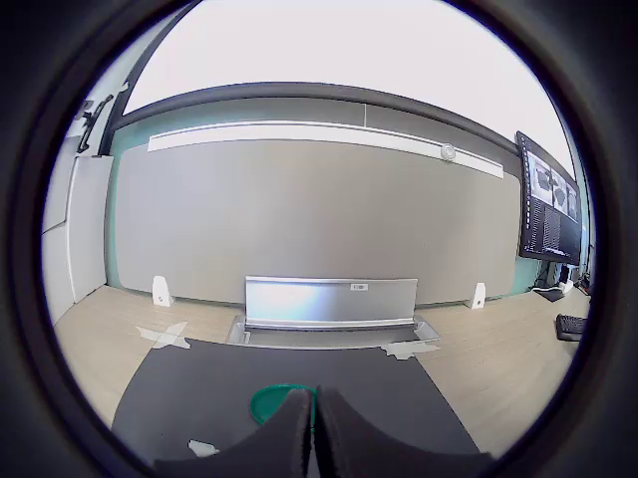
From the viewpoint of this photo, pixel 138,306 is 42.4cm away.
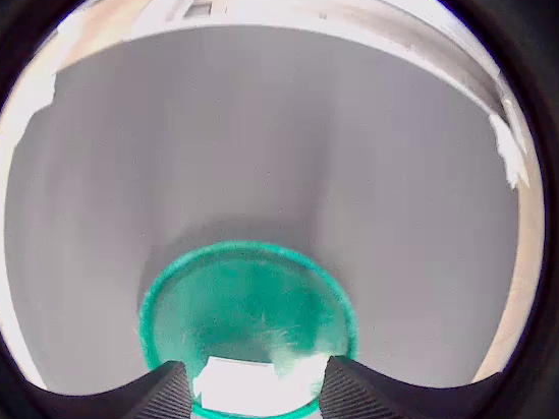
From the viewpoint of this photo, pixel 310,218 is 10.0cm away.
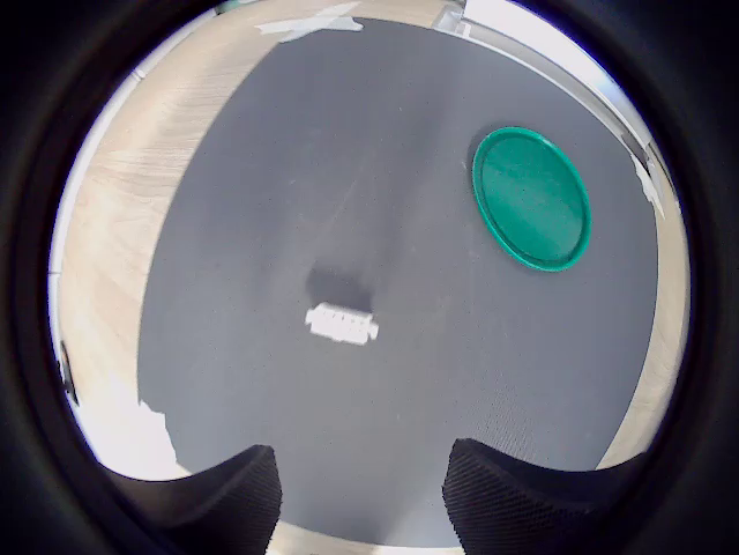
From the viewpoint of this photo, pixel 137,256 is 15.6cm away.
